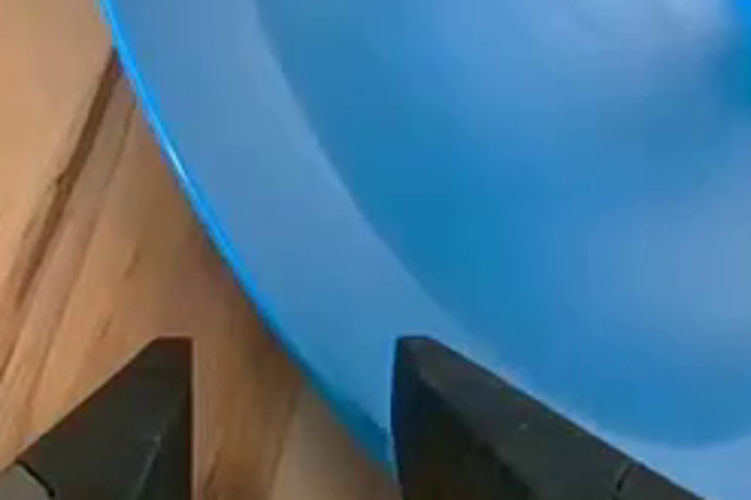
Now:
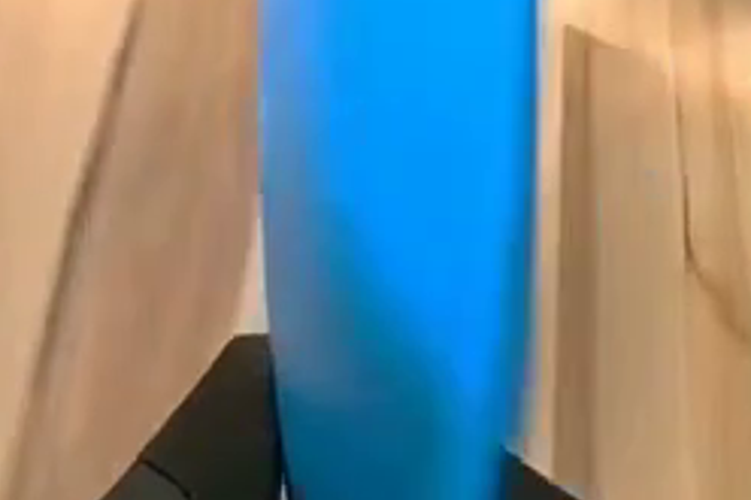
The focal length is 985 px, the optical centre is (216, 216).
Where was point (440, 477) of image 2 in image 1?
on the gripper
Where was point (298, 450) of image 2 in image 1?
on the gripper
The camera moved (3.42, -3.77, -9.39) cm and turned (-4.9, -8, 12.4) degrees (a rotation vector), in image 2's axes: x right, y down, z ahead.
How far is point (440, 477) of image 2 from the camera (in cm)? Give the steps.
Same point in image 1: it moves with the camera, so can't triangulate
Depth ~ 6.0 cm
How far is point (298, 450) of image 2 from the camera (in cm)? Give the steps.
Same point in image 1: it moves with the camera, so can't triangulate
Depth ~ 7.1 cm
